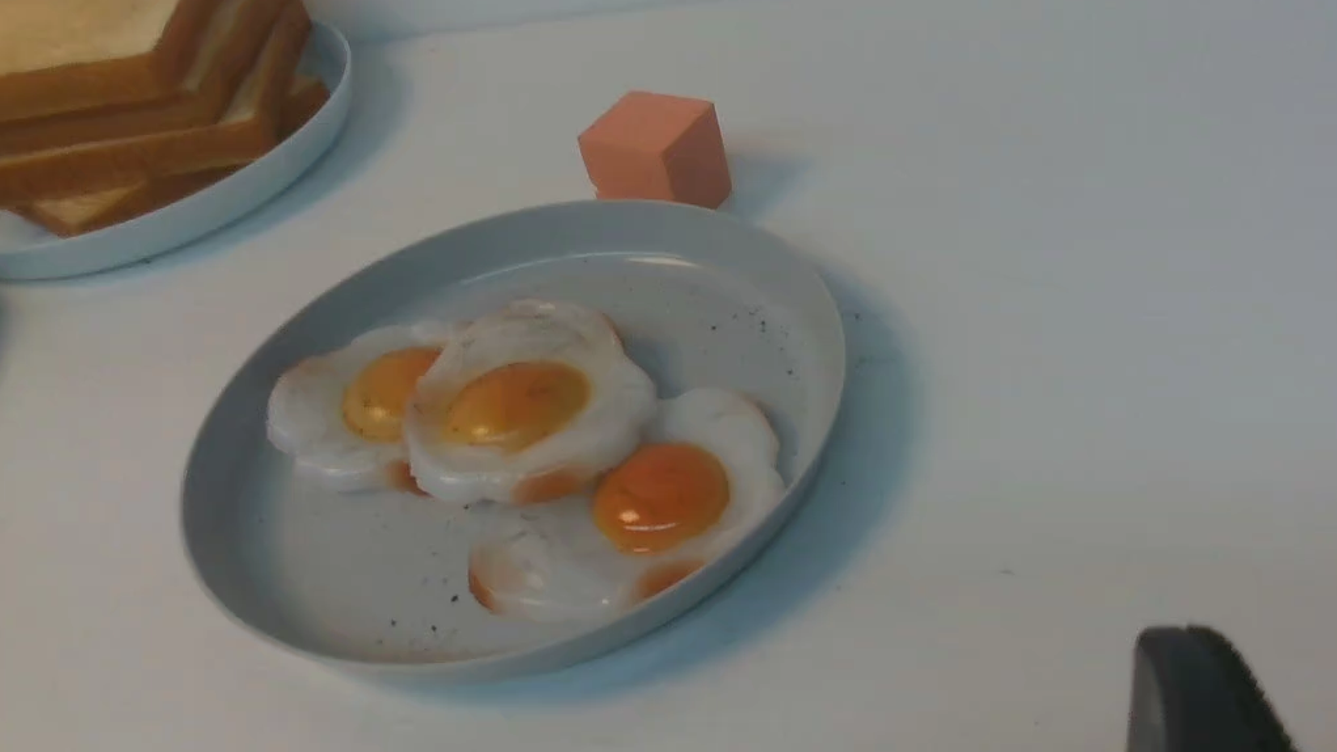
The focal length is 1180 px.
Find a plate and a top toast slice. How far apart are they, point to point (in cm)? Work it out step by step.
Plate: pixel (331, 569), depth ~ 31.8 cm
Top toast slice: pixel (87, 18), depth ~ 45.3 cm
Difference in the image plane ~ 24.5 cm
Depth difference = 45.3 - 31.8 = 13.5 cm
Distance = sqrt(difference in the image plane**2 + depth difference**2) = sqrt(24.5**2 + 13.5**2) = 28.0 cm
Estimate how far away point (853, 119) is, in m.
0.457
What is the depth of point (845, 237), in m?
0.403
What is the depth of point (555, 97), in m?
0.503
